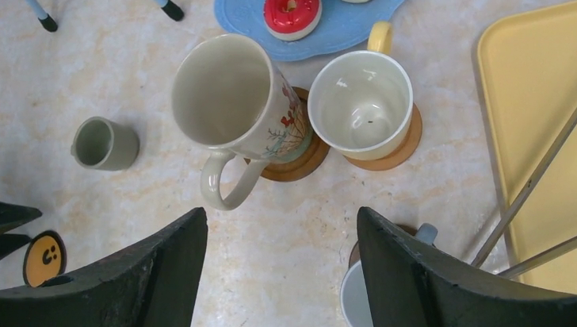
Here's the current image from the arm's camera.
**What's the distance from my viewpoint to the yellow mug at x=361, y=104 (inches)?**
14.5

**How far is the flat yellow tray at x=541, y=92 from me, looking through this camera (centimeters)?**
31.7

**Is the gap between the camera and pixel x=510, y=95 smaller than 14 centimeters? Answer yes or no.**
no

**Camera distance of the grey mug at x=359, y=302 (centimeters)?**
26.1

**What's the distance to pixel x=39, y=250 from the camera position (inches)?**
19.5

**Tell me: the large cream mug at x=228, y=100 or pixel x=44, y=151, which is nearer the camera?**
large cream mug at x=228, y=100

